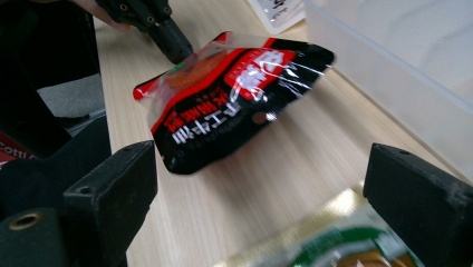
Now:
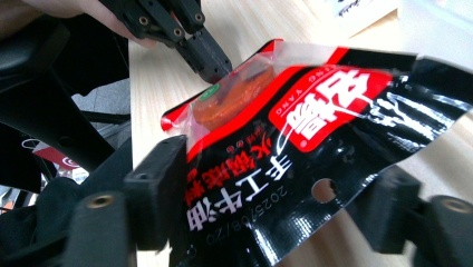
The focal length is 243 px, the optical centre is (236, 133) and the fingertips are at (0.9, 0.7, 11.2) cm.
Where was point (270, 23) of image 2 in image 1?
[223, 22]
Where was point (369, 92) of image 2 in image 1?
[284, 63]
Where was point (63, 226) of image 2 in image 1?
[27, 199]
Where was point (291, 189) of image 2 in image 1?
[240, 119]
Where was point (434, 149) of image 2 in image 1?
[324, 98]
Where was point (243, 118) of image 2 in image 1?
[207, 81]
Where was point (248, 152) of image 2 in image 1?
[211, 101]
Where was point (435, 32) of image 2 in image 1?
[325, 29]
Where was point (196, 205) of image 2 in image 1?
[179, 130]
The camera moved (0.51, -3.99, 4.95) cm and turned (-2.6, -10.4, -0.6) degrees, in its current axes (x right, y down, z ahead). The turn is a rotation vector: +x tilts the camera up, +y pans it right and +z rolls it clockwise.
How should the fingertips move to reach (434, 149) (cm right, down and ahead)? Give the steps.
Same point in image 1: (324, 98)
Lens distortion: small
Corrected for the turn = (324, 98) rotated by (2.6, 10.4, 0.6) degrees = (379, 84)
Parallax in y = 84 - 149 = -65 px
Pixels from centre = 84 - 133 = -49 px
Depth = (focal length * move down - pixels from centre * move ahead) / parallax = (243 * (-3.99) - (-49) * 4.95) / (-65) = (-969.57 - (-242.55)) / (-65) = -727.02 / (-65) = 11.2 cm
Right of the camera = (x - centre x) * depth / focal length = (434 - 236) * 11.2 / 243 = 9.1 cm
Down from the camera = (y - centre y) * depth / focal length = (149 - 133) * 11.2 / 243 = 0.7 cm
From the fingertips = (right, down, depth) - fingertips = (9.1, 0.7, 11.2) - (0.9, 0.7, 11.2) = (8.2, 0.0, 0.0) cm
Between the fingers? no
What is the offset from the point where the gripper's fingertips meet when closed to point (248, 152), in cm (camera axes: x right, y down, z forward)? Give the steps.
Same point in image 1: (211, 101)
Lens distortion: small
Corrected for the turn = (211, 101) rotated by (2.6, 10.4, 0.6) degrees = (256, 90)
Parallax in y = 90 - 152 = -62 px
Pixels from centre = 90 - 133 = -43 px
Depth = (focal length * move down - pixels from centre * move ahead) / parallax = (243 * (-3.99) - (-43) * 4.95) / (-62) = (-969.57 - (-212.85)) / (-62) = -756.72 / (-62) = 12.2 cm
Right of the camera = (x - centre x) * depth / focal length = (248 - 236) * 12.2 / 243 = 0.6 cm
Down from the camera = (y - centre y) * depth / focal length = (152 - 133) * 12.2 / 243 = 1.0 cm
From the fingertips = (right, down, depth) - fingertips = (0.6, 1.0, 12.2) - (0.9, 0.7, 11.2) = (-0.3, 0.3, 1.0) cm
Between the fingers? maybe
